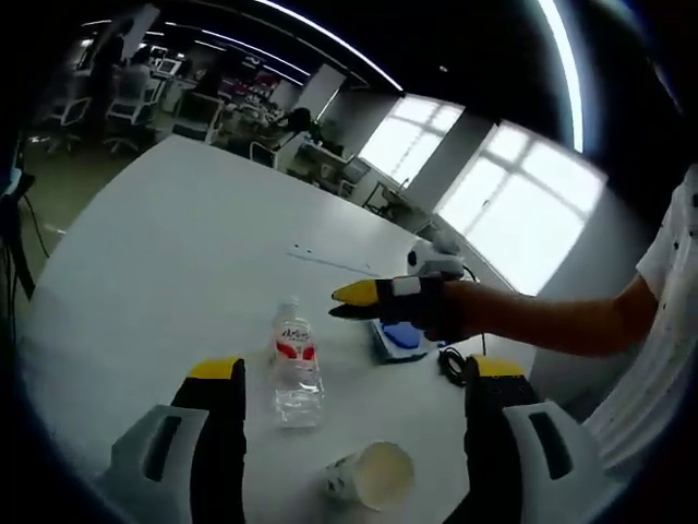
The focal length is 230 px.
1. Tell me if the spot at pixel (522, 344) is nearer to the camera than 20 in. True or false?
false
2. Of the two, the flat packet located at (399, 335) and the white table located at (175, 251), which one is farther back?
flat packet
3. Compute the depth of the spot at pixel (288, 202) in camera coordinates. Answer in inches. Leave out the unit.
27.6
